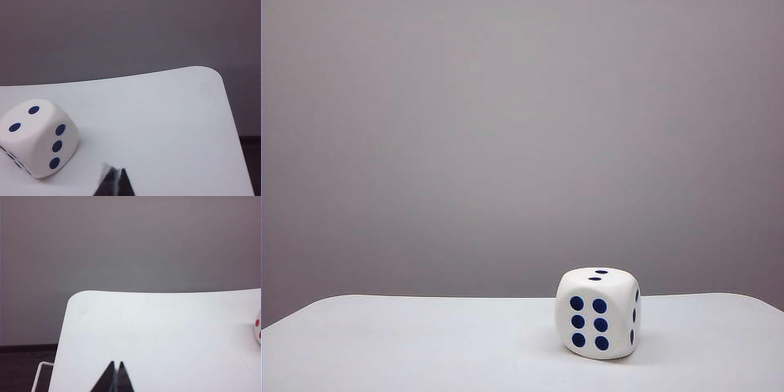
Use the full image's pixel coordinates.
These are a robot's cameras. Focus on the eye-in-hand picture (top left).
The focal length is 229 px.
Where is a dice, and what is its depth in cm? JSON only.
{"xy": [36, 137], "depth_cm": 28.9}
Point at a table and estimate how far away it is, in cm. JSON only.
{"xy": [177, 129], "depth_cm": 35.9}
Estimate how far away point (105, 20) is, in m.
0.79
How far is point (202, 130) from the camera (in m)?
0.35
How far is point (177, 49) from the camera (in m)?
0.83
